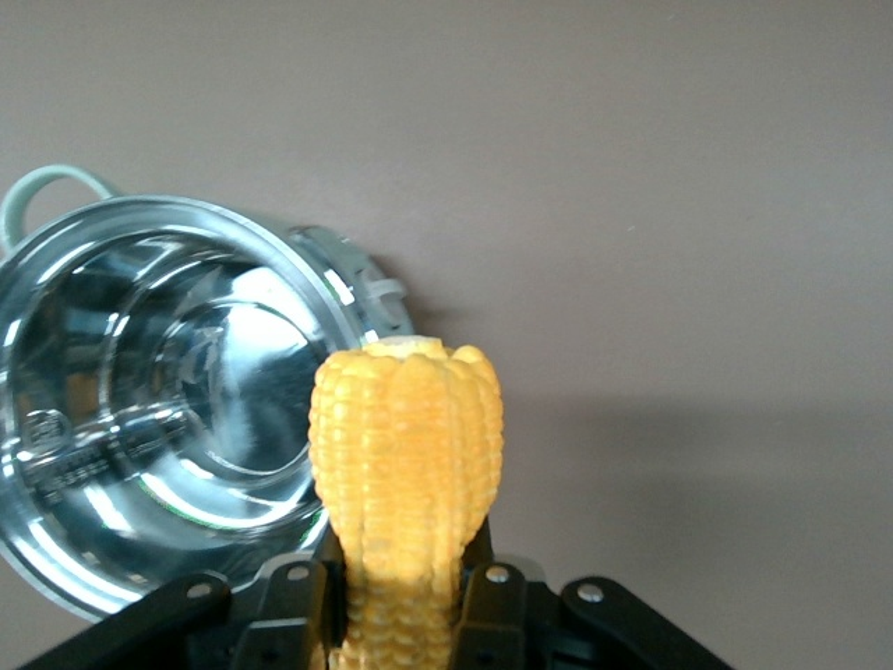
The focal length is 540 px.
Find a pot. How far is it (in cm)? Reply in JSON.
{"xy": [154, 405], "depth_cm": 38.4}
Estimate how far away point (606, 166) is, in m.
0.382
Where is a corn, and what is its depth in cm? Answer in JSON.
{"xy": [405, 462], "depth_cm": 12.3}
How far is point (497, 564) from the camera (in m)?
0.120
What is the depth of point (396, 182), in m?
0.399
